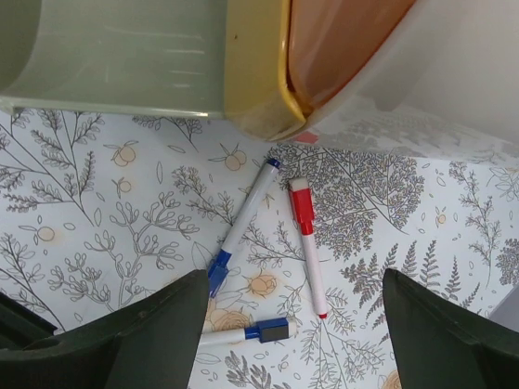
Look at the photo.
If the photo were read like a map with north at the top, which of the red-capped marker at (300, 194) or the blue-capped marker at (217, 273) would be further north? The red-capped marker
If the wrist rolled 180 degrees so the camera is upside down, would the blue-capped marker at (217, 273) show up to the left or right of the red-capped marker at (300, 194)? Right
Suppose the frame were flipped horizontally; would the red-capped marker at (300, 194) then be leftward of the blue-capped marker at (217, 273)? Yes
